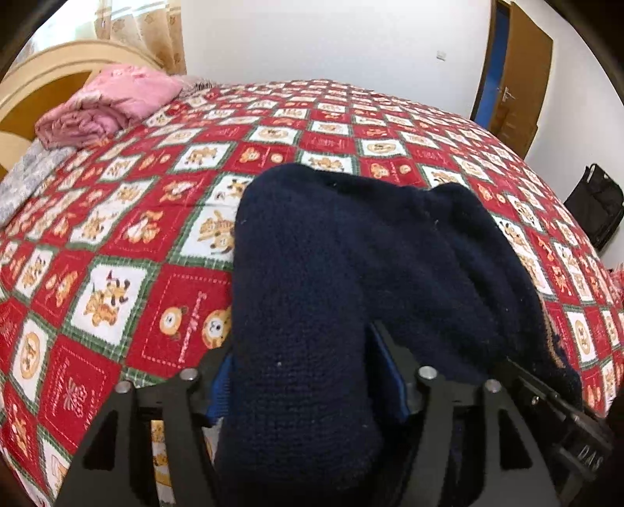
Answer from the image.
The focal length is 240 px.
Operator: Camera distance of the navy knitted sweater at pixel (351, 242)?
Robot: ~13.1 centimeters
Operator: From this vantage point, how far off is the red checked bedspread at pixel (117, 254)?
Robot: ~18.3 centimeters
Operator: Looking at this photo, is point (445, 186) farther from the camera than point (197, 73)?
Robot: no
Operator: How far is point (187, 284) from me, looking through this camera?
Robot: ~17.0 centimeters
